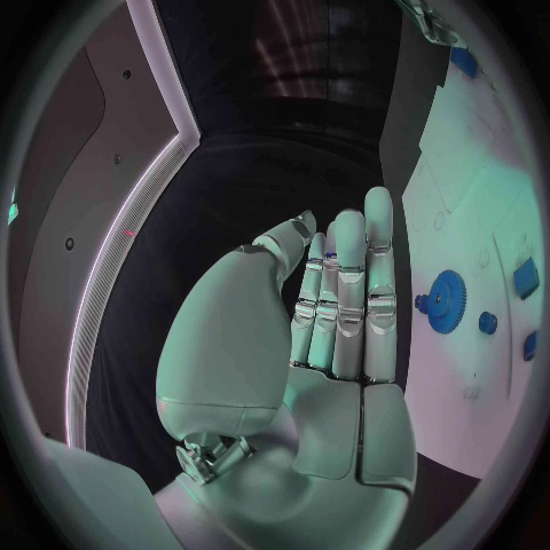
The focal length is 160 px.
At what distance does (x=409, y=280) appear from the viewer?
211mm

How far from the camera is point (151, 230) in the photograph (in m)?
0.87

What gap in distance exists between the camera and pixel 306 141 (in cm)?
88.7

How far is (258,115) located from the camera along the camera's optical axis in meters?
0.94

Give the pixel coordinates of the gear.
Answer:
[445, 303]

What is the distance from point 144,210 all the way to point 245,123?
0.97 meters

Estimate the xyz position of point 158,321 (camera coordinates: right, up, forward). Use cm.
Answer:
(-61.0, -19.0, 65.3)

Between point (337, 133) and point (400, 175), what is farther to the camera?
point (337, 133)

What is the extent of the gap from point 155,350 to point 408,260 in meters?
0.99

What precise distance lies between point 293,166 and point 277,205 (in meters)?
0.26

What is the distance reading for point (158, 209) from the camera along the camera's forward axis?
93.7 centimetres

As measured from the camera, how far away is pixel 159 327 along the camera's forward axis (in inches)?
25.36

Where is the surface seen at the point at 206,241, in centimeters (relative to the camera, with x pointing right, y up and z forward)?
(-36.3, 14.4, 75.3)

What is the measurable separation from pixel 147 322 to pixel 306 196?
3.311 ft

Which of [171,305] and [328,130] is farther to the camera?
[328,130]

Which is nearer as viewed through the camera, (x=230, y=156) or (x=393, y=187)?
(x=393, y=187)

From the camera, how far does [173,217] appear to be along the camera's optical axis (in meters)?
0.87

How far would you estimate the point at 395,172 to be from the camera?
303 millimetres
